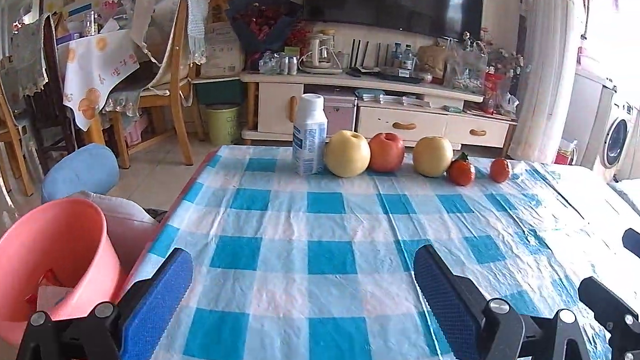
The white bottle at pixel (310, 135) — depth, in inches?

17.7 in

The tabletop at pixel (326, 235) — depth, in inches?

13.7 in

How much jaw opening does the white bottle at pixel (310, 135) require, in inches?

2.2 in

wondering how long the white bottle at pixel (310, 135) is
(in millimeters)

138 mm

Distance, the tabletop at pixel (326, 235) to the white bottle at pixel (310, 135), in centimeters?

17.4 cm

